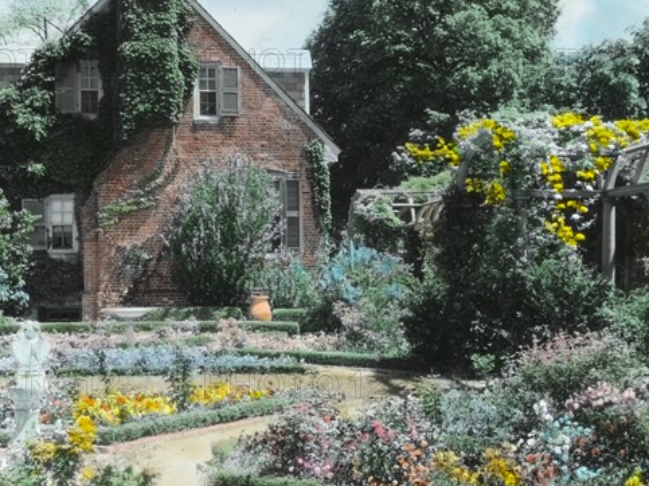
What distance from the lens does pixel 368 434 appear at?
9318 millimetres

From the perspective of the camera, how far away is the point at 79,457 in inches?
311

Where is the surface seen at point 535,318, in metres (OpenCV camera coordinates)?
(2.97, 1.07, 15.69)

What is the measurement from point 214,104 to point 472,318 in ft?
39.2

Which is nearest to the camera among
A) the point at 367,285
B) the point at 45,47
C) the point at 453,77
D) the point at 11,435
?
the point at 11,435

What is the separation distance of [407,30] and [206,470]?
26.0 m

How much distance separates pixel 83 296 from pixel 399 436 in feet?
57.7

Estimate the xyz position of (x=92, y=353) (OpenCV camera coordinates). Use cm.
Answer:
(-356, 170, 1714)

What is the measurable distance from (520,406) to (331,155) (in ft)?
57.7

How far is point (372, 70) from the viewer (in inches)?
1381

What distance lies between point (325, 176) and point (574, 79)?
7.79 m

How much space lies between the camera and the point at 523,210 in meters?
16.1

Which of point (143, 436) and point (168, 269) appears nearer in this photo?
point (143, 436)

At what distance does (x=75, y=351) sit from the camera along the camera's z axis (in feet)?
57.6

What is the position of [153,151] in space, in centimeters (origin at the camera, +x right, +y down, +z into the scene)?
(-394, -213, 2586)

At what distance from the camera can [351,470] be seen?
9.29 meters

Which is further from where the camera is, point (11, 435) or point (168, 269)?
point (168, 269)

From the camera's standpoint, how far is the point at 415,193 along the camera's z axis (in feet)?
84.8

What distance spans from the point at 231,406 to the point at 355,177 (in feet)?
79.5

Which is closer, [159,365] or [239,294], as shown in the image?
[159,365]

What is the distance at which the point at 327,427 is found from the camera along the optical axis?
9.56 metres

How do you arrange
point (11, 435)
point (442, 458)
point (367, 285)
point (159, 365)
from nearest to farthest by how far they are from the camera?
point (442, 458)
point (11, 435)
point (159, 365)
point (367, 285)

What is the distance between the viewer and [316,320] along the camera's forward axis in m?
22.0
